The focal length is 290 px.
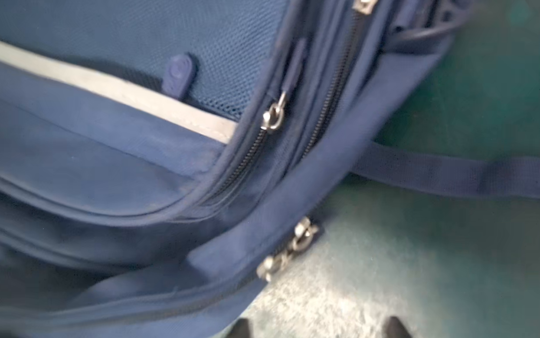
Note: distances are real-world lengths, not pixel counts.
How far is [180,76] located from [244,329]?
0.332 ft

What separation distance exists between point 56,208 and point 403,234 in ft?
0.618

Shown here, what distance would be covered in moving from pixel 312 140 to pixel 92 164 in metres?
0.105

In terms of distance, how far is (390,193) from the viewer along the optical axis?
0.592 feet

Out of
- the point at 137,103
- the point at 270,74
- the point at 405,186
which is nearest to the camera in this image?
the point at 270,74

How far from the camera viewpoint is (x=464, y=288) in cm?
16.2

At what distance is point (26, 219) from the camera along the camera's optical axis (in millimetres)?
168

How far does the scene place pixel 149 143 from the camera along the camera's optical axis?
0.142 m

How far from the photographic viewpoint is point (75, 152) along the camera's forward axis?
0.157m

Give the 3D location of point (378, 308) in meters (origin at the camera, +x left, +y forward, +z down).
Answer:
(-0.070, 0.180, 0.084)

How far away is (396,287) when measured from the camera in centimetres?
17.6

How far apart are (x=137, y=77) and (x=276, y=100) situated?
0.235 feet

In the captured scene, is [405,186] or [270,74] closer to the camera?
[270,74]

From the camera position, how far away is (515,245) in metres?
0.152

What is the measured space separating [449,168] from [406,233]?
46 mm

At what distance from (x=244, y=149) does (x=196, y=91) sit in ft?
0.110

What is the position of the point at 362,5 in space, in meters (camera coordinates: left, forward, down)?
(-0.040, 0.122, -0.066)

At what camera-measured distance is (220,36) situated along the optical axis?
0.440ft

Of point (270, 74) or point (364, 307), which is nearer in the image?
point (270, 74)

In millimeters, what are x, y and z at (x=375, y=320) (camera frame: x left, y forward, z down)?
(-69, 180, 91)

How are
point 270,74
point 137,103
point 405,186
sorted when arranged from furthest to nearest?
point 405,186
point 137,103
point 270,74

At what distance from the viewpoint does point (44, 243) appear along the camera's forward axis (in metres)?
0.167

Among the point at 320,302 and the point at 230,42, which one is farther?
the point at 320,302
